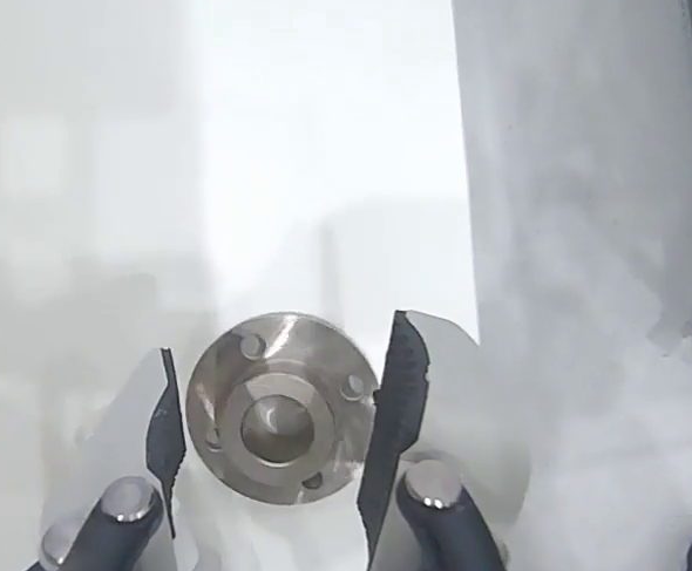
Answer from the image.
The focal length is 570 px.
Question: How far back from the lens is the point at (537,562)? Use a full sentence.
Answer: Along the camera's viewing axis, the point at (537,562) is 81.4 centimetres out.

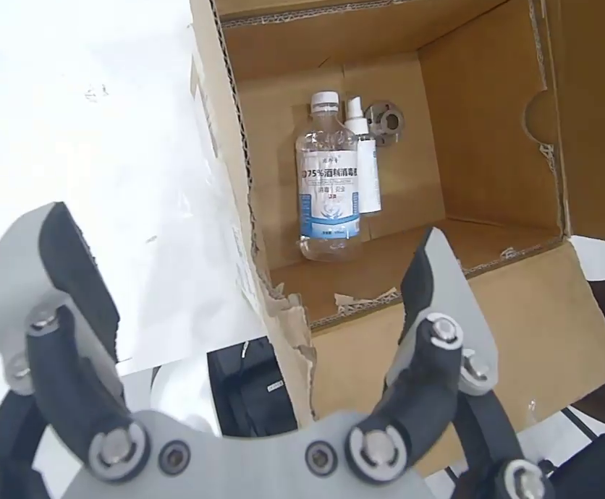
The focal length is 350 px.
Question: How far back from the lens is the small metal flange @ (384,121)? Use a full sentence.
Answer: Along the camera's viewing axis, the small metal flange @ (384,121) is 39.9 centimetres out.

